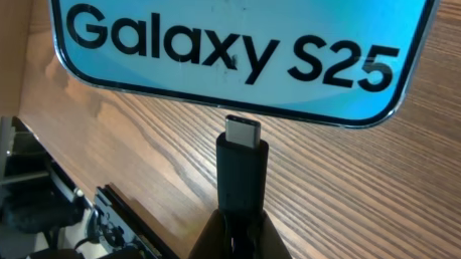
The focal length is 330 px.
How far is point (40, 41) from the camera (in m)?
0.641
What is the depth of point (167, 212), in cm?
42.4
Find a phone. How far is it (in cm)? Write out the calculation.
Location: (262, 19)
Opposite edges: (52, 26), (430, 26)
Span in the image = 430 - 52 = 378 px
Actual span ~ 7.7 cm
Depth = focal length * actual span / span in the image = 330 * 7.7 / 378 = 6.7 cm
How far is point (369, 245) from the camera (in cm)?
26.8
